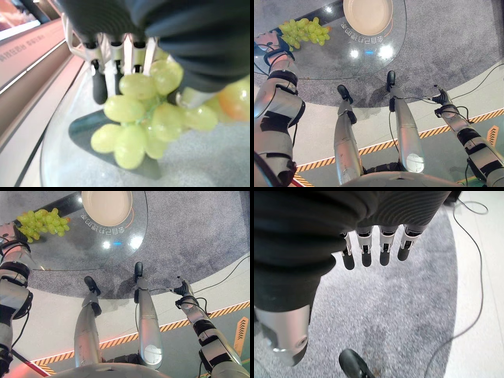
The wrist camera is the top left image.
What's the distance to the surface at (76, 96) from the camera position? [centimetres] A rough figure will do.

Roughly 33cm.

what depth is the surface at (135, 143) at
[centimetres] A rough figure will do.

Its depth is about 11cm.

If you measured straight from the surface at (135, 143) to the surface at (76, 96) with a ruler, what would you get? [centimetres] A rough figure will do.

Approximately 27cm.

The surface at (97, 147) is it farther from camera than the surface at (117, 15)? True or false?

True

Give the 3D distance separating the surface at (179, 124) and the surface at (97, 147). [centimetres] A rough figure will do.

Estimated: 8cm.

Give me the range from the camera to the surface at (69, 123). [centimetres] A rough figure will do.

The camera is 26cm from the surface at (69, 123).

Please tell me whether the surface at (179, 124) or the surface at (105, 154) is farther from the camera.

Probably the surface at (105, 154).

